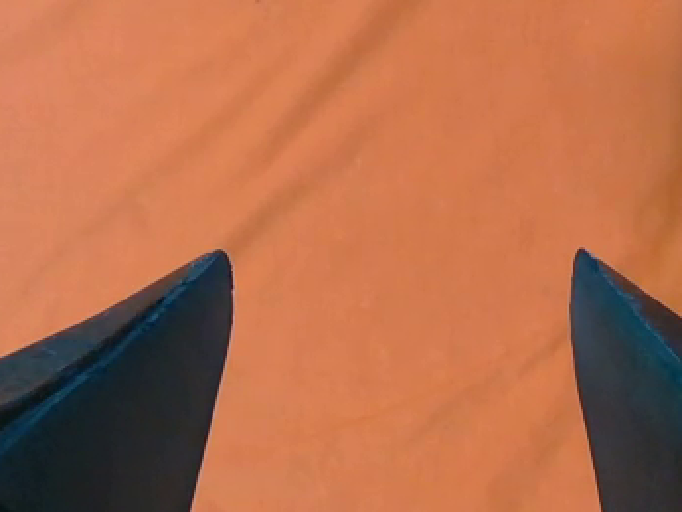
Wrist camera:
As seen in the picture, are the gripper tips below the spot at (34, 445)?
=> no
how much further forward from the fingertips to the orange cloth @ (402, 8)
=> about 7.0 in
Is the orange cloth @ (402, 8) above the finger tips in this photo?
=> yes
